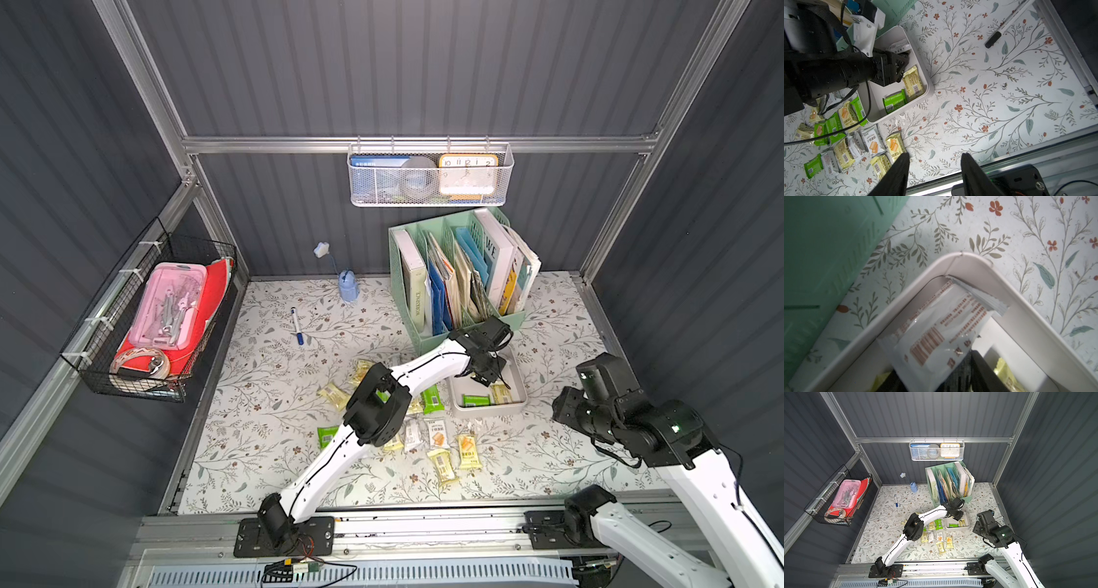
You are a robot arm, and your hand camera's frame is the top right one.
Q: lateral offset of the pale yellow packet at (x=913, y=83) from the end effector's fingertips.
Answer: 6.6 centimeters left.
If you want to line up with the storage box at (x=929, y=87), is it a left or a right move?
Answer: Left.
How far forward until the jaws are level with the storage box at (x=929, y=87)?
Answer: Approx. 17.8 centimeters.
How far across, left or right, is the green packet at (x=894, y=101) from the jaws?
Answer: 12.0 centimeters left.
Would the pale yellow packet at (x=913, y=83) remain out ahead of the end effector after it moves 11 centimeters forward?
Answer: Yes.
